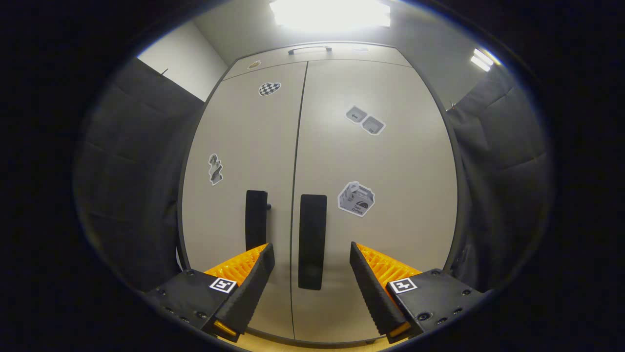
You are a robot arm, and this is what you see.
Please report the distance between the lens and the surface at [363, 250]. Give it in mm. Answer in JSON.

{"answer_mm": 127}

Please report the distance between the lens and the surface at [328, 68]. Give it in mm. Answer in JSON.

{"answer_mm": 248}

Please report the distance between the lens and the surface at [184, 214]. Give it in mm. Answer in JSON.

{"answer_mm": 234}

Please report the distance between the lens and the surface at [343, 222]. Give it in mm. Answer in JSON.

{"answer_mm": 192}

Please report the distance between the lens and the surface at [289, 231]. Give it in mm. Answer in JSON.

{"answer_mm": 200}

